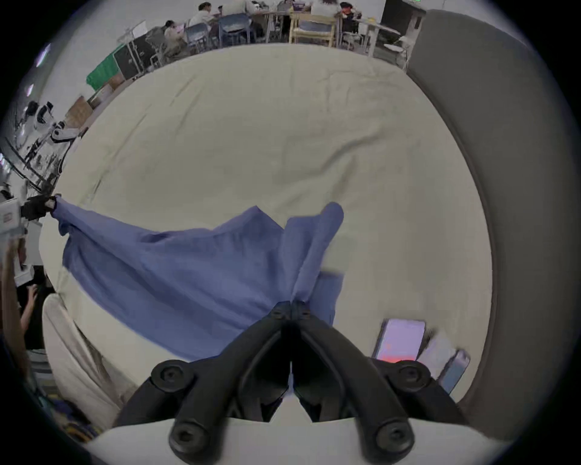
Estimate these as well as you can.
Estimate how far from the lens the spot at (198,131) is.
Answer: 292 mm
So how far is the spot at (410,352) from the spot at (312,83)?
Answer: 620 mm
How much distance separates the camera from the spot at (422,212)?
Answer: 238 mm
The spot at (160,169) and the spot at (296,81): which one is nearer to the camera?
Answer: the spot at (160,169)
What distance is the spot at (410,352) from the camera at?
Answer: 160 mm
